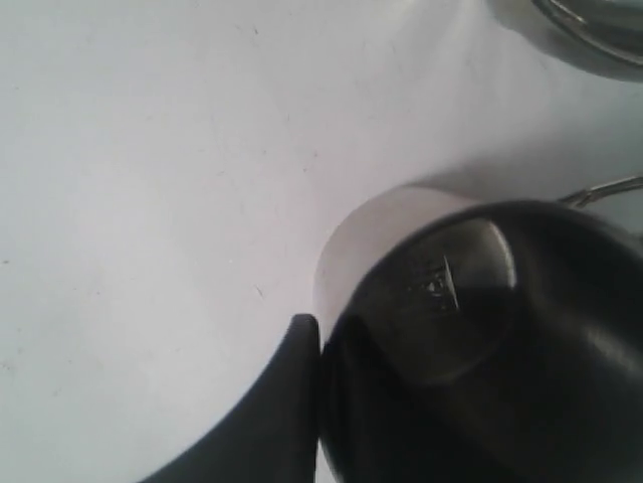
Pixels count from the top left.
Between pixel x=101, y=349 and pixel x=601, y=436, the one that lies farther from the camera is pixel x=101, y=349.
As the crow flies, pixel x=101, y=349 to pixel x=216, y=406 is 1.8 inches.
The scene depth at pixel x=18, y=253 is 6.6 inches.
The scene depth at pixel x=216, y=406 is 7.0 inches.
The estimated distance from pixel x=209, y=246 to pixel x=557, y=57 is 5.4 inches.
